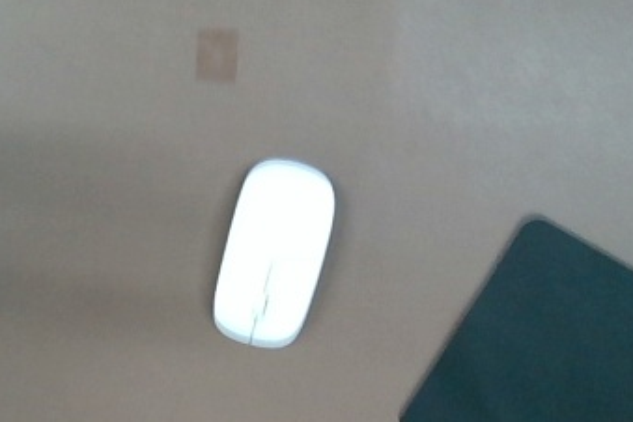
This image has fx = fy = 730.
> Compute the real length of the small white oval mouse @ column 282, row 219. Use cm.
11.6 centimetres
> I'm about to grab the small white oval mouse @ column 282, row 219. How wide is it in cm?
5.8 centimetres
